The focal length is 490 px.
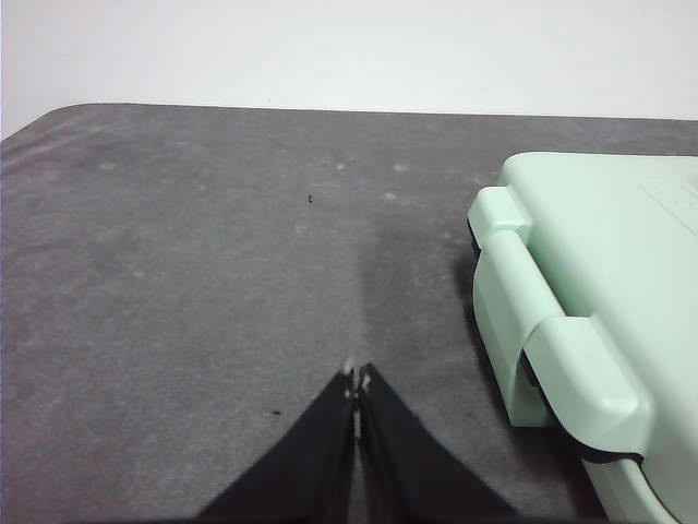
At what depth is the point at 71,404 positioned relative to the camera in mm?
254

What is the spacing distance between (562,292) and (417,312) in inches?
4.43

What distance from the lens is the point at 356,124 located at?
0.64 meters

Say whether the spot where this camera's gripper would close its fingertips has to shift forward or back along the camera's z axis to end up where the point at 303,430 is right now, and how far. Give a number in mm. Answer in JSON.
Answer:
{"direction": "back", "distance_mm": 35}

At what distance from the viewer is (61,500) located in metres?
0.21

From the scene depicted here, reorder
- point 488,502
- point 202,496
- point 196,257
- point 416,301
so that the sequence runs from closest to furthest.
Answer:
point 488,502 → point 202,496 → point 416,301 → point 196,257

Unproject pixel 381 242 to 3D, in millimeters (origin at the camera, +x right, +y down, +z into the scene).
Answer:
(19, -16, 398)

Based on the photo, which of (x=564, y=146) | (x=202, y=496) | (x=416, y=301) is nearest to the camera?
(x=202, y=496)

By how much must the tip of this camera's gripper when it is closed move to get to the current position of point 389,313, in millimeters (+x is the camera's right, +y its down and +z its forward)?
(20, 4, 201)

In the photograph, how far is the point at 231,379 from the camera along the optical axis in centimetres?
27.3

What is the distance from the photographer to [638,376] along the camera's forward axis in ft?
0.57

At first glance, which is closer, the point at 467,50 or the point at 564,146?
the point at 564,146

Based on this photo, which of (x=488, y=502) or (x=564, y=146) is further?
(x=564, y=146)

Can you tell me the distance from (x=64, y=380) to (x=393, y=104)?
1.794 ft

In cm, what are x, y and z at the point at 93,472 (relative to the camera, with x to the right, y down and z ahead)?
(-11.9, 9.4, 22.4)

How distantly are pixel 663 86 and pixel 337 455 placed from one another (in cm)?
78.9

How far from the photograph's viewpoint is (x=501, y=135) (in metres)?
0.62

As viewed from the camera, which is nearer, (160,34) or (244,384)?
(244,384)

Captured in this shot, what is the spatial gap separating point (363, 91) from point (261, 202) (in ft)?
1.00

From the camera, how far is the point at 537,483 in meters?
0.23

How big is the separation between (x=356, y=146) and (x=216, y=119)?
0.640ft

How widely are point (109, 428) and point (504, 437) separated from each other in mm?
194

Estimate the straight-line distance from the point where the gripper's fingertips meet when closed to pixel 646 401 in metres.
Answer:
0.11

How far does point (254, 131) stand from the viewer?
60.4cm

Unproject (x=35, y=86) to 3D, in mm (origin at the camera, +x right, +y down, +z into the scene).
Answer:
(-423, -231, 652)

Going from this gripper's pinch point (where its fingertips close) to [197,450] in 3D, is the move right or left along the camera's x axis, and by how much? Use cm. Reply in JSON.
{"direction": "left", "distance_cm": 7.6}

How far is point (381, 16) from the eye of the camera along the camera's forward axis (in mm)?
626
